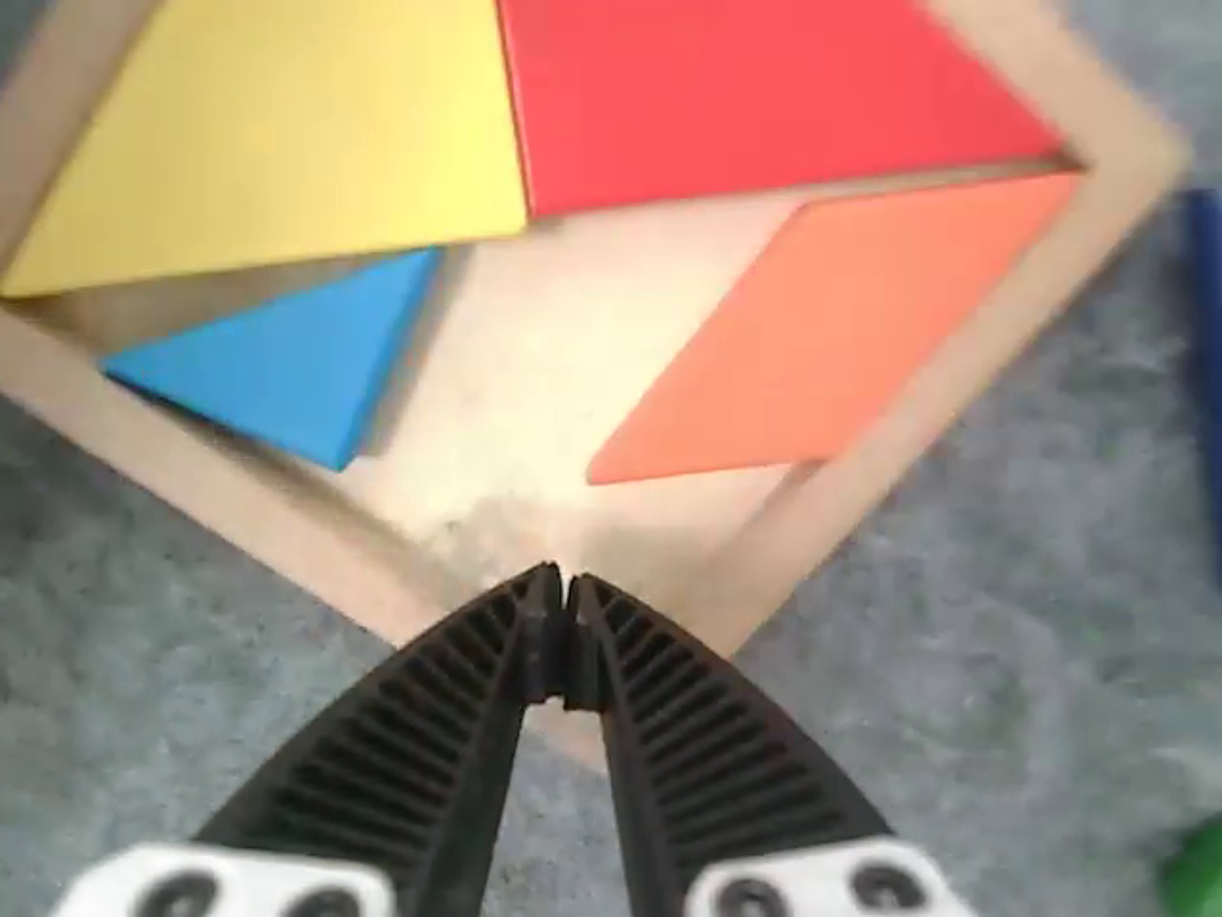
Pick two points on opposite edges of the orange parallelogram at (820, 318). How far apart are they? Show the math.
Actual span ≈ 2.9 cm
Opposite edges: (756, 260), (899, 389)
Span in pixels = sqrt((899 - 756)^2 + (389 - 260)^2) = 193 px
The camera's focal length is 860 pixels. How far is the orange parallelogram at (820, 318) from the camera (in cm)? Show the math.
Depth = focal length * actual span / span in pixels = 860 * 2.9 / 193 = 12.9 cm
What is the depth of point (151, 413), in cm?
12.6
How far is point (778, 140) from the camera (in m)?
0.117
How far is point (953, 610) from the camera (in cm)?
14.5
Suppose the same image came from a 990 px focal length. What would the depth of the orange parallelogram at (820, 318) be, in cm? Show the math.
Depth = focal length * actual span / span in pixels = 990 * 2.9 / 193 = 14.9 cm
